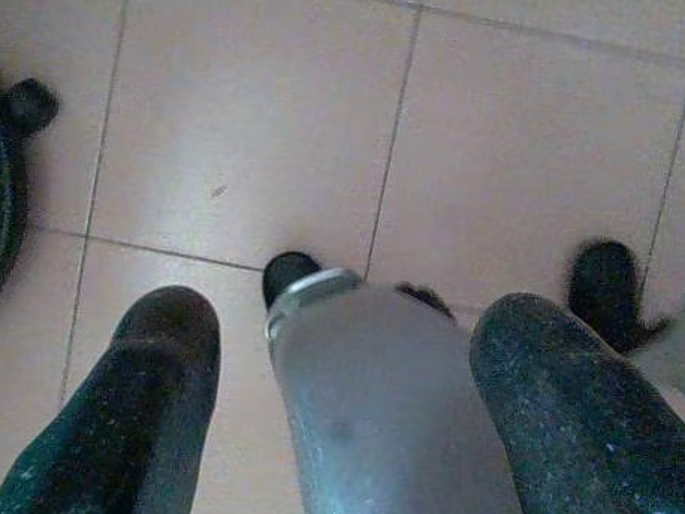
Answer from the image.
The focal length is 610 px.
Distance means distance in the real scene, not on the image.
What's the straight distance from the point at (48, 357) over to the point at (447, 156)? 0.457 m
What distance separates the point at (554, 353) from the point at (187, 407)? 0.049 m
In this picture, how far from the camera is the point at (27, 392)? 0.595 m
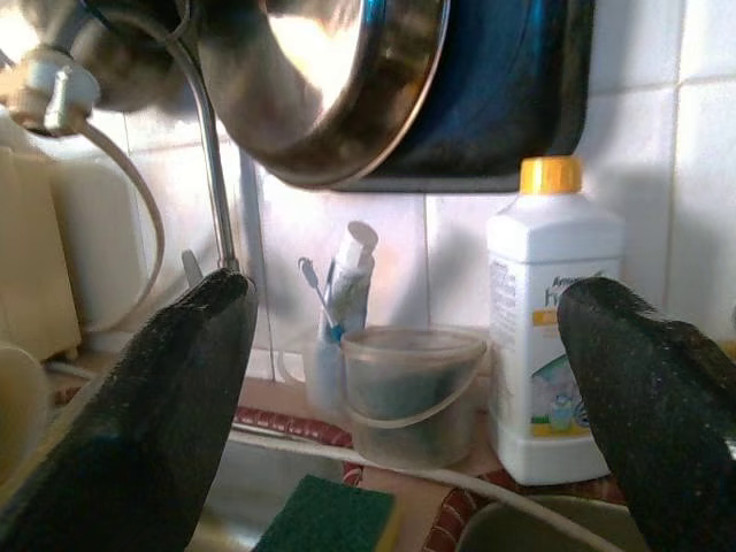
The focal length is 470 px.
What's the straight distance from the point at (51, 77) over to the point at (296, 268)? 0.264 m
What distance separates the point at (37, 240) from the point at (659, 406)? 0.692 m
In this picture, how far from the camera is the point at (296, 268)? 0.494 m
